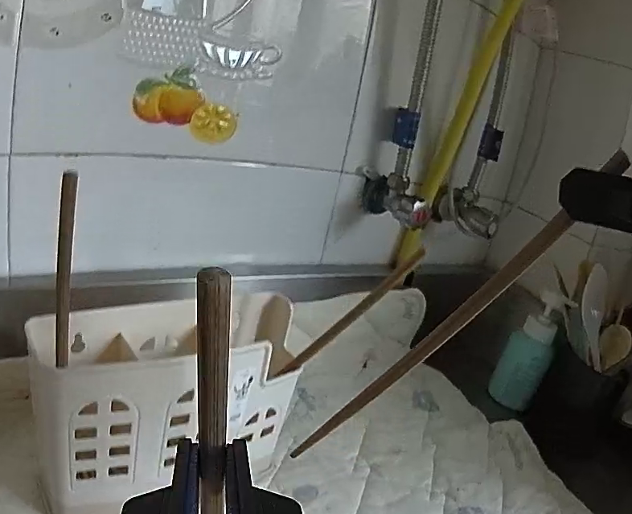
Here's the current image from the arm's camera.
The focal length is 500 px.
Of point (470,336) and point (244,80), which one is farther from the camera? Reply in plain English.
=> Between point (244,80) and point (470,336), the one lying at greater depth is point (470,336).
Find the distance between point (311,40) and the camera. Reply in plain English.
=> Point (311,40) appears at a camera distance of 17.9 inches.
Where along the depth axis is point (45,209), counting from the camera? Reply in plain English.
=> Measured from the camera, point (45,209) is 14.6 inches away.
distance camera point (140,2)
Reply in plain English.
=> Point (140,2) sits 13.8 inches from the camera.
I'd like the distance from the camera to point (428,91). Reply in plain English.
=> From where the picture was taken, point (428,91) is about 22.0 inches away.
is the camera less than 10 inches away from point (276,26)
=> No.
